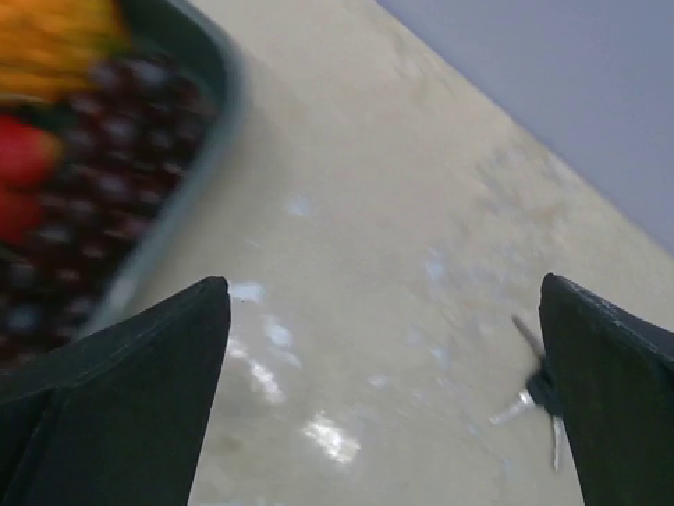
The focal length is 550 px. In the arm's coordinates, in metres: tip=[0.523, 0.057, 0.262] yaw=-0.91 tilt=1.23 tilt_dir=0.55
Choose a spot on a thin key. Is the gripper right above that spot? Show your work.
Thin key: pixel (524, 402)
Going straight down, the gripper lands at: (280, 359)
Gap right in the image ≈ 0.178 m
Gap up in the image ≈ -0.025 m
Image right, in the arm's axes = (cos(yaw), sin(yaw)) = (cos(-0.91), sin(-0.91)) = (0.614, -0.790)
Image up, in the arm's axes = (-sin(yaw), cos(yaw)) = (0.790, 0.614)
Move = gap right × image right + gap up × image up = 0.178 × (0.614, -0.790) + (-0.025) × (0.790, 0.614) = (0.090, -0.156) m
Goal = tip + move = (0.523, 0.057) + (0.090, -0.156) = (0.613, -0.099) m
Length of the move = √(0.090² + (-0.156)²) = 0.180 m
Lined up (within 0.02 m)? 0.180 ≥ 0.02, so no
